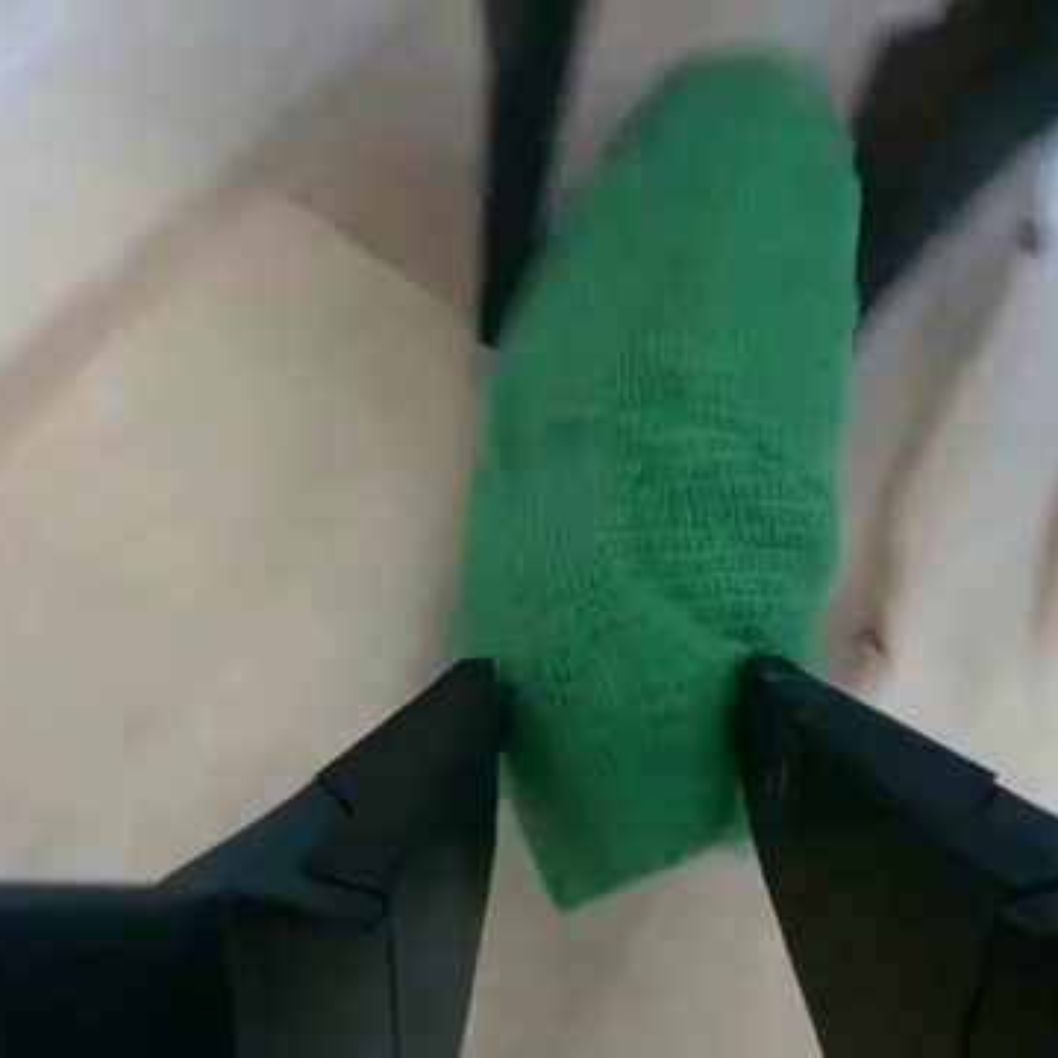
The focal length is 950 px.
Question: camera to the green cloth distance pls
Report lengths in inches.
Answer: 4.3

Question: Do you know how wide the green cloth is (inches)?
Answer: 1.8

